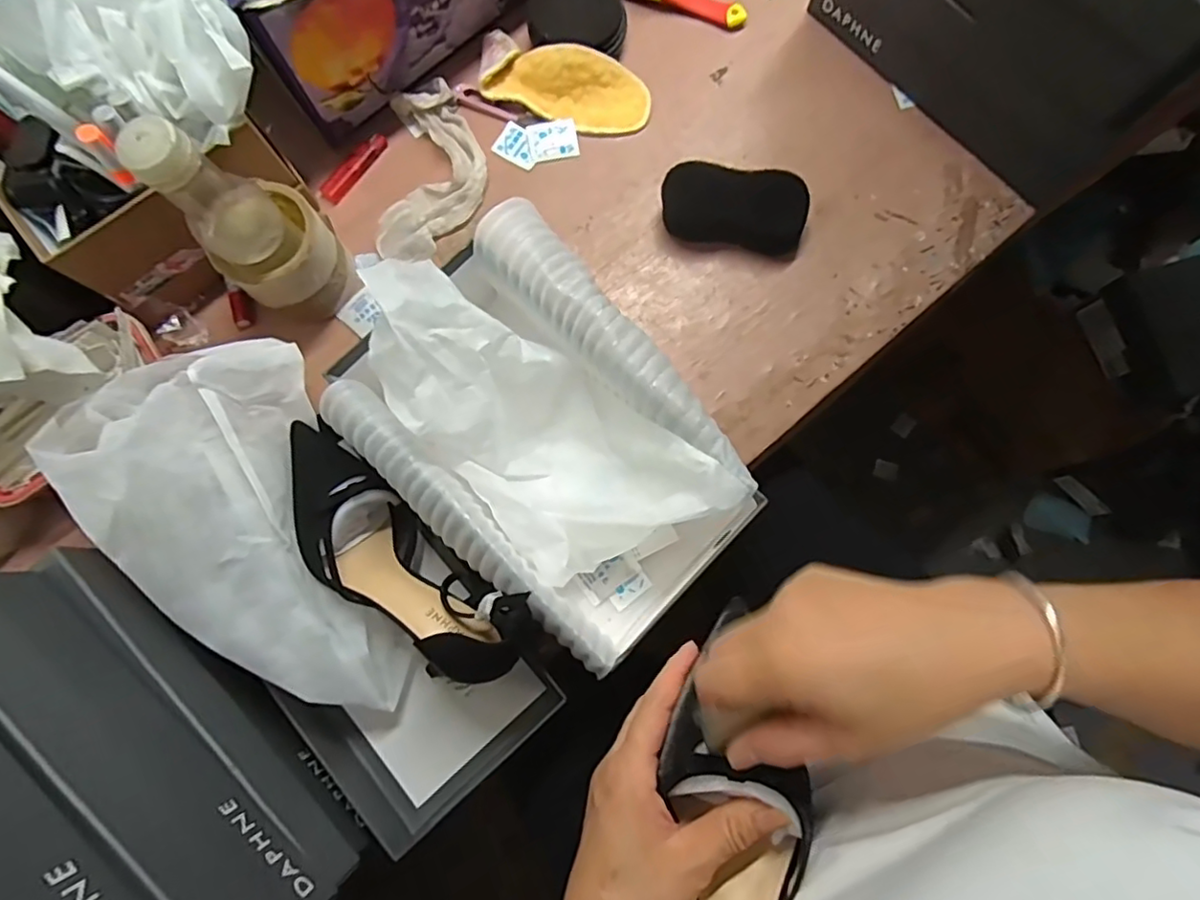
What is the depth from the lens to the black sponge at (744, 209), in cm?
54.1
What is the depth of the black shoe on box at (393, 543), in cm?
45.0
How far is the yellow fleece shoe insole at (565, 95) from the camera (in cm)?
56.9
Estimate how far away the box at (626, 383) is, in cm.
44.7
